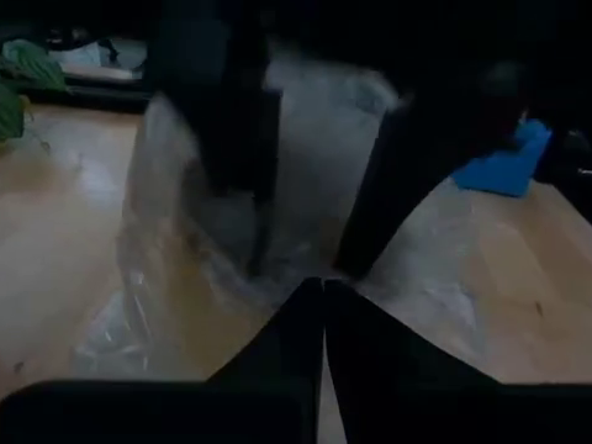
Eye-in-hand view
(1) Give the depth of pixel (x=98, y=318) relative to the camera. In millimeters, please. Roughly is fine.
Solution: 213 mm.
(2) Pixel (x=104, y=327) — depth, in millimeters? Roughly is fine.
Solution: 209 mm.
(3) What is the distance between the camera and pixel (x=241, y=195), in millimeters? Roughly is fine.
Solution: 147 mm.
